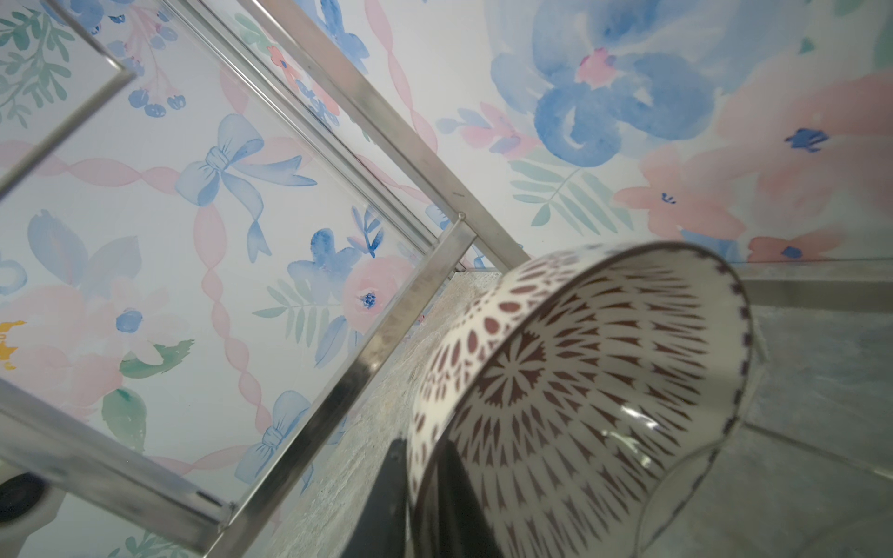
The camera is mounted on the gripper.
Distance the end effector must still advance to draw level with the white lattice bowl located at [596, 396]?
About 3.8 cm along the axis.
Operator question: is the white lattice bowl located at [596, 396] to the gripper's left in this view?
no
